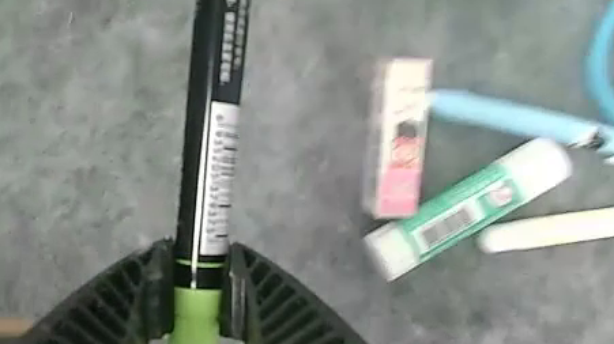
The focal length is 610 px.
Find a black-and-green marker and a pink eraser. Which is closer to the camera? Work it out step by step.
Black-and-green marker: pixel (218, 110), depth ≈ 12.3 cm
Pink eraser: pixel (399, 139), depth ≈ 22.5 cm
Compare the depths: 12.3 < 22.5
Answer: black-and-green marker
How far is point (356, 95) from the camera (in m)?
0.235
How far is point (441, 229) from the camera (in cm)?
23.1
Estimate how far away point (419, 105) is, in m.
0.225
